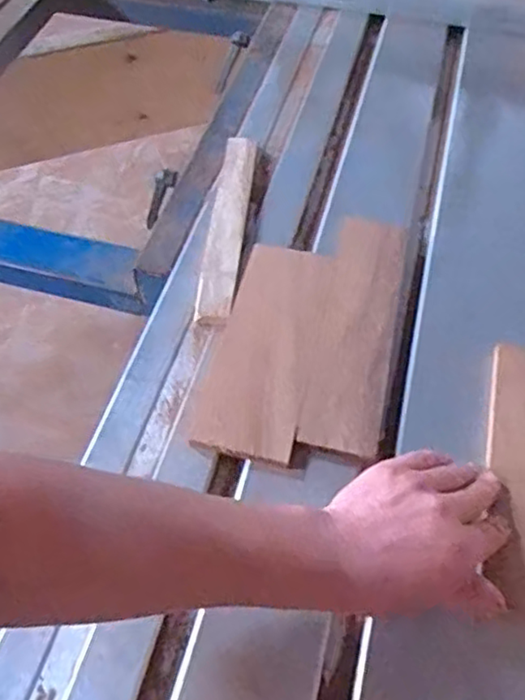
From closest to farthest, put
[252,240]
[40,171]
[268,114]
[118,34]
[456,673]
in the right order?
[456,673], [252,240], [268,114], [118,34], [40,171]

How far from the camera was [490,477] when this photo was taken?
480 mm

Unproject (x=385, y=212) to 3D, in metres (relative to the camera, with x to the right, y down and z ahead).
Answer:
(0.126, -0.141, 0.648)

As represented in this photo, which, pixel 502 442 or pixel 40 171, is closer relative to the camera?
pixel 502 442

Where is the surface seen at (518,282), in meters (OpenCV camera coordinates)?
(0.239, -0.065, 0.602)

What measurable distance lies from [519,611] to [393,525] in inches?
4.43

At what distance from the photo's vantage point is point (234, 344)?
1.817 ft

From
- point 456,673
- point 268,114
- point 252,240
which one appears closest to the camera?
point 456,673

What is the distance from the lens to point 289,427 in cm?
51.0

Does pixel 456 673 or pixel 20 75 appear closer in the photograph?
pixel 456 673

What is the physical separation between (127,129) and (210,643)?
1.215 metres

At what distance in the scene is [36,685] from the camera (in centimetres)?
42.4

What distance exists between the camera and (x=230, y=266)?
59.2 cm

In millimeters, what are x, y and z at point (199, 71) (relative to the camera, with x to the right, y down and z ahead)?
(-134, -588, 1312)

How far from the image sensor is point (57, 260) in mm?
651

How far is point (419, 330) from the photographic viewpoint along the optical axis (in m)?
0.566

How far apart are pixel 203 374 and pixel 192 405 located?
0.029m

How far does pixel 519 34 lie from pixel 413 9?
0.144 metres

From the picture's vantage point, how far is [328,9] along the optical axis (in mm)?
855

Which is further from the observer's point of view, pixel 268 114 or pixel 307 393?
pixel 268 114

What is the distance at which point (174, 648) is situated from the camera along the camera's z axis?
17.54 inches

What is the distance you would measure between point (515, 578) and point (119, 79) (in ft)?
3.919

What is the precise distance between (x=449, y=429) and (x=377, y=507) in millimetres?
126
